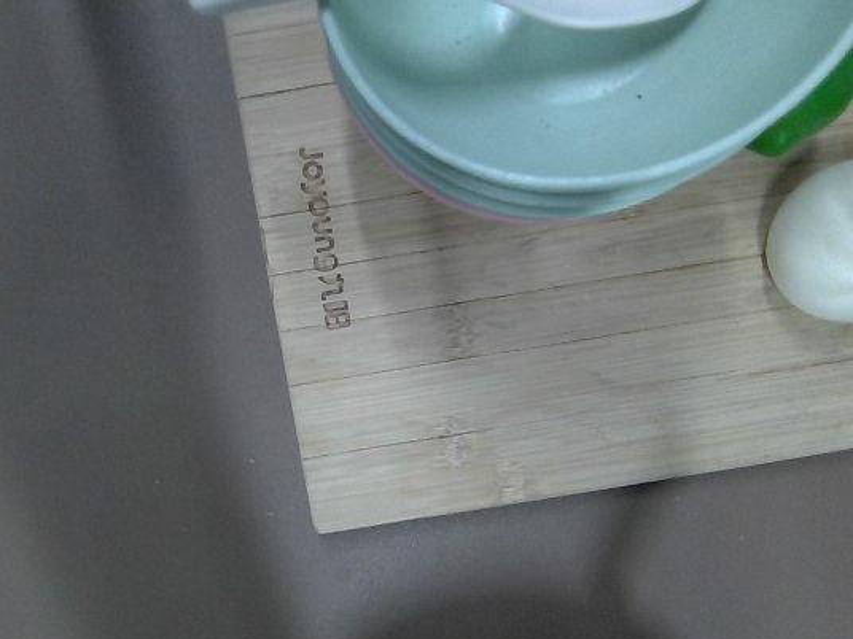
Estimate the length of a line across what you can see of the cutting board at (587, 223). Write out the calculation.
Actual size ≈ 20.5 cm
Endpoints: (269, 275), (790, 190)
Apparent size = √((790 - 269)² + (275 - 190)²) = 528 px
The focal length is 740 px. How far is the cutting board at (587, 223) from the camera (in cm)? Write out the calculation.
Distance = focal length · actual size / apparent size = 740 · 20.5 / 528 = 28.7 cm
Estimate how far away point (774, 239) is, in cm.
27.7
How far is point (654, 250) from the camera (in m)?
0.288
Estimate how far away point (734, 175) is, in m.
0.284
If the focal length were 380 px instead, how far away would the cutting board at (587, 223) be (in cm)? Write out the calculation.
Distance = focal length · actual size / apparent size = 380 · 20.5 / 528 = 14.8 cm
